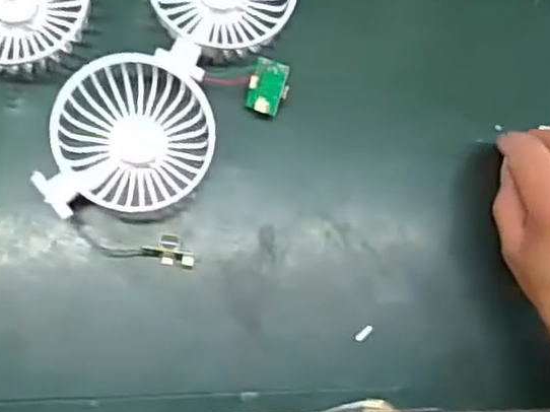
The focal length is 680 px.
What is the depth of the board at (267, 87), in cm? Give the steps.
Endpoints: (276, 60), (261, 115)
Actual span ≈ 3.5 cm
Span in pixels = √((276 - 261)² + (115 - 60)²) = 57 px
Depth = focal length · actual span / span in pixels = 680 · 3.5 / 57 = 41.8 cm
